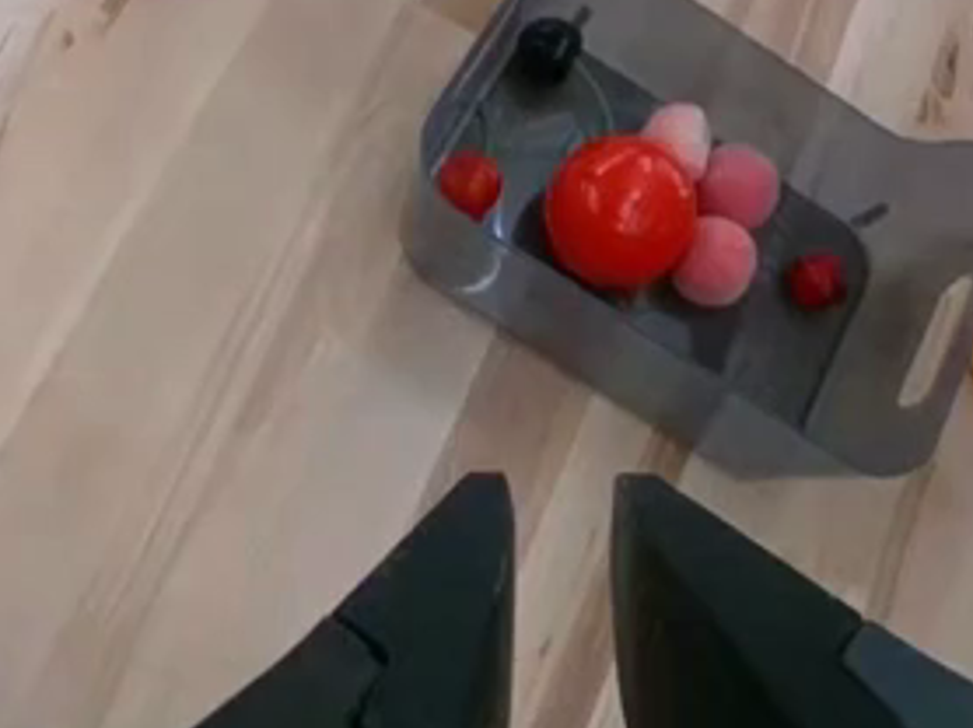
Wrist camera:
Making a two-panel strip of the red cherry at (813, 274) and the red ball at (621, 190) arranged as they are in the photo, which panel goes on the right, the red ball or the red cherry at (813, 274)?

the red cherry

The arm sets a ruler down so it separates the red cherry at (813, 274) from the red ball. Which side of the ruler is the red ball on in the image, left or right?

left

